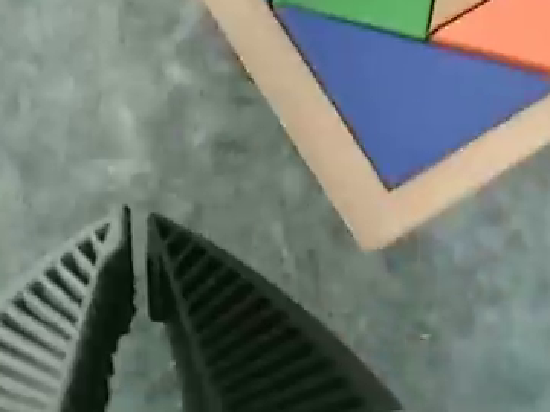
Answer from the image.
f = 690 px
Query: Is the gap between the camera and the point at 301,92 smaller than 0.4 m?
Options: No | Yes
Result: Yes
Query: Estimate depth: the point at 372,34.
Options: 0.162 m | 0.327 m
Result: 0.162 m
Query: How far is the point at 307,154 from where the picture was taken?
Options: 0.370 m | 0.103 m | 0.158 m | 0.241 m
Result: 0.158 m
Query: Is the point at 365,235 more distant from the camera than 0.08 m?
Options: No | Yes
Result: Yes
